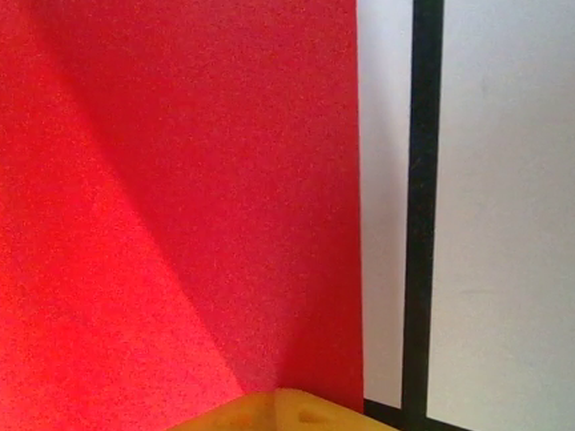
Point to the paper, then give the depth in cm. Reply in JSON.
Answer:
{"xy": [37, 236], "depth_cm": 11.7}

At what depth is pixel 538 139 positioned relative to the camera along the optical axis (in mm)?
64

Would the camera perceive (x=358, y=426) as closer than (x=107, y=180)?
Yes

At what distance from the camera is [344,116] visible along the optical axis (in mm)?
76

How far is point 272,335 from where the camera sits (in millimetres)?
90

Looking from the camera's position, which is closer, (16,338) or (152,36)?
(152,36)

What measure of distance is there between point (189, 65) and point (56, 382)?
86 millimetres

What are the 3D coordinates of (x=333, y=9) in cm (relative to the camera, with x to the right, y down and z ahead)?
(0.6, -2.8, 7.3)

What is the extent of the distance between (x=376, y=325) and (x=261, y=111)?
0.037m

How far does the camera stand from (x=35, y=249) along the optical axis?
0.388 feet

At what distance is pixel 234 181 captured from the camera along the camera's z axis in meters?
0.088

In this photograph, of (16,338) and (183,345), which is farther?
(16,338)

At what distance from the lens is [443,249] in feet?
0.238

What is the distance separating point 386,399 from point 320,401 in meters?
0.010

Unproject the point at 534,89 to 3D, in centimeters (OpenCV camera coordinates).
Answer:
(2.9, -1.5, 6.3)

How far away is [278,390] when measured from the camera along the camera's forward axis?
0.089 m

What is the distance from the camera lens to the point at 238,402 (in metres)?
0.084
